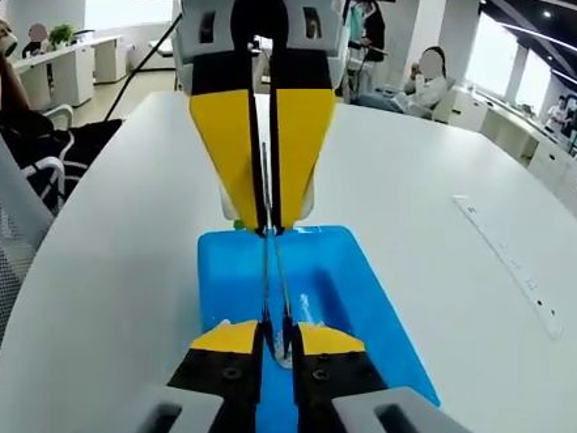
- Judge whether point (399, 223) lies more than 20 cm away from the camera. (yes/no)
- Yes.
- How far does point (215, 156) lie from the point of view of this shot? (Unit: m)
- Approx. 0.086 m.
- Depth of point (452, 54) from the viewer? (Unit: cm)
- Approx. 298.2 cm.
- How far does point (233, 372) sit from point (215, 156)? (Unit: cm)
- Approx. 6.8 cm.
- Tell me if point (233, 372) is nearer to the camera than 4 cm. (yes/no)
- No.
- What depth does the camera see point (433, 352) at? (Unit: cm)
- Approx. 19.7 cm.
